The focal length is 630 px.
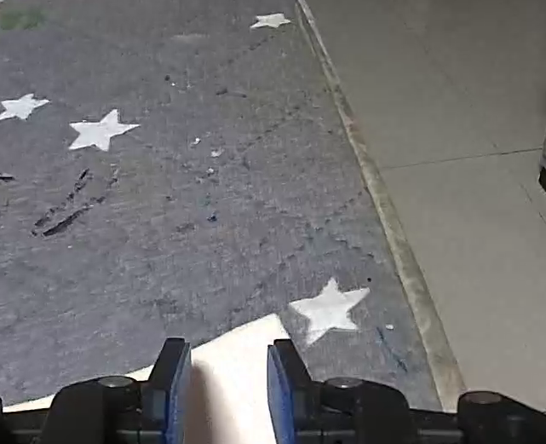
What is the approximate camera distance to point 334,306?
20.1cm

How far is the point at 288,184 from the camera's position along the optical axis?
243mm

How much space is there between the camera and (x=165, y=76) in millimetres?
303

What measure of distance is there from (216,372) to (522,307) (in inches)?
37.91

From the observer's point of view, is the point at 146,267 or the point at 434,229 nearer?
the point at 146,267

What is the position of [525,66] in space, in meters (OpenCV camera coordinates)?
(0.696, -0.415, 1.600)

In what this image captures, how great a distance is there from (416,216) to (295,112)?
953 mm

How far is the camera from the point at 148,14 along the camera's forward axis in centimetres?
35.8

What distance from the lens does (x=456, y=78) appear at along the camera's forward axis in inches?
61.05

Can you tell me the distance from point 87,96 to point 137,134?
45mm

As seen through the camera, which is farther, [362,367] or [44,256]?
[44,256]

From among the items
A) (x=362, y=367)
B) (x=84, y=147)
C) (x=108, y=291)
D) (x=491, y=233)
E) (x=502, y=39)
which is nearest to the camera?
(x=362, y=367)

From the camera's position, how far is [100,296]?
20.4 centimetres

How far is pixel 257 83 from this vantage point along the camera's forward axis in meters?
0.30

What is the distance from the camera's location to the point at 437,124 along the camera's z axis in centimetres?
141.0

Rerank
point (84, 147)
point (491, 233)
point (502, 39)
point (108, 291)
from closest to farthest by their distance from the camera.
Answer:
point (108, 291), point (84, 147), point (491, 233), point (502, 39)

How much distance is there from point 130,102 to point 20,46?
4.10 inches

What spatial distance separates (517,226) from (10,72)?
1051 millimetres

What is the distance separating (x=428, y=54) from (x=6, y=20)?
144.1 centimetres

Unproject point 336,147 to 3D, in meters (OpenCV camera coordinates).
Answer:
(0.026, -0.031, 0.261)

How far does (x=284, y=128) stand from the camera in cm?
26.9

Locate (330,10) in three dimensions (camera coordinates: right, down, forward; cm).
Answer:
(17.9, -63.8, 184.7)
